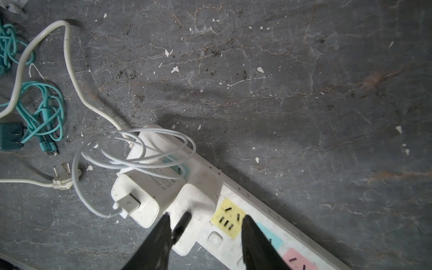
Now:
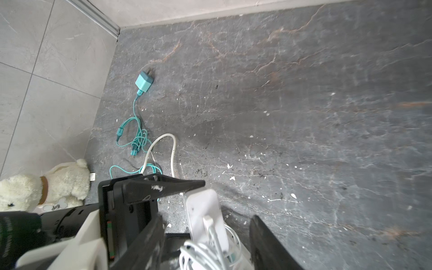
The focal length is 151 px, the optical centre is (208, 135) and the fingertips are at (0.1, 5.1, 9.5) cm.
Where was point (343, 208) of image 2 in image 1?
[320, 67]
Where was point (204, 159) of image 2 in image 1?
[127, 52]
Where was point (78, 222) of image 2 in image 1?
out of view
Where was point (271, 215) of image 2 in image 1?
[233, 106]
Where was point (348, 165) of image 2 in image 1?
[327, 7]
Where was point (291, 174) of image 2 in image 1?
[256, 41]
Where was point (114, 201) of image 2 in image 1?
out of view
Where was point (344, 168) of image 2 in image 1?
[322, 13]
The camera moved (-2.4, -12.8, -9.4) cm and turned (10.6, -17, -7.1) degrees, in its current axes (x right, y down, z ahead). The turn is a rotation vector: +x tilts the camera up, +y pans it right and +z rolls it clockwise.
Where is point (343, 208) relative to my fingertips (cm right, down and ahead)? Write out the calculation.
In image 1: (320, 67)
Lens distortion: small, but non-square pixels can throw off triangulation
Estimated depth ~ 23.0 cm
Right of the camera ~ 20.7 cm
Down from the camera ~ 10.4 cm
Offset = (right, down, depth) - fingertips = (20.7, 10.4, 23.0) - (0.1, 5.1, 9.5) = (20.6, 5.3, 13.5) cm
Between the fingers? no
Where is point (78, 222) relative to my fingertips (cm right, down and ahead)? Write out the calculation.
In image 1: out of view, so can't triangulate
Estimated depth ~ 16.0 cm
Right of the camera ~ -13.7 cm
Down from the camera ~ 8.6 cm
Offset = (right, down, depth) - fingertips = (-13.7, 8.6, 16.0) - (0.1, 5.1, 9.5) = (-13.8, 3.5, 6.5) cm
Between the fingers? no
